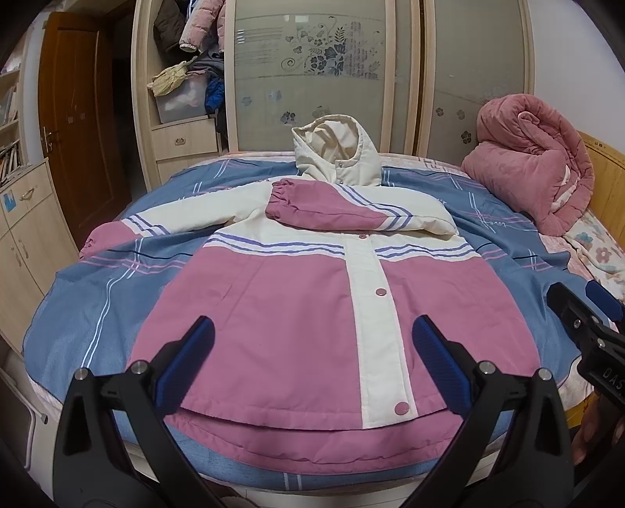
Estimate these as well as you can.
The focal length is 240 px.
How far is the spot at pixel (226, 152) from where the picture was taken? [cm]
The spot at pixel (226, 152) sits about 119.2 cm away.

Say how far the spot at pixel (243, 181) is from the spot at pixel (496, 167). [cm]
I'd say 96.4 cm.

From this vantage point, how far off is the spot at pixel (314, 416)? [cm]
I'd say 18.6 cm.

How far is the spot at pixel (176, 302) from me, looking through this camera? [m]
About 0.263 m.

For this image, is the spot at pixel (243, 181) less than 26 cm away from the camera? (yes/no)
No.

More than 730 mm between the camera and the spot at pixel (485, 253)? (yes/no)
No.

